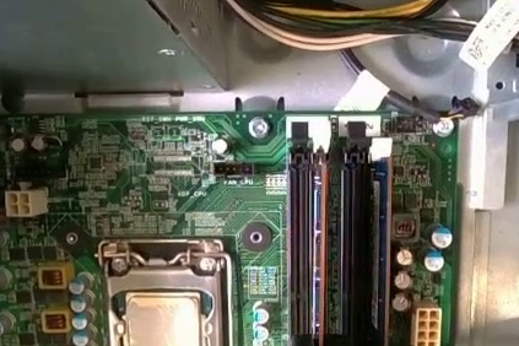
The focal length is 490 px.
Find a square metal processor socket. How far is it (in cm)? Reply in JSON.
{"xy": [163, 339], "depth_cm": 19.7}
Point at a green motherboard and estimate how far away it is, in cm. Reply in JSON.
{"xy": [38, 227], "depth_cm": 19.5}
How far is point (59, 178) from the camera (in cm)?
19.3
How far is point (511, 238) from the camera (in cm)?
21.2
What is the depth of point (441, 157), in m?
0.192
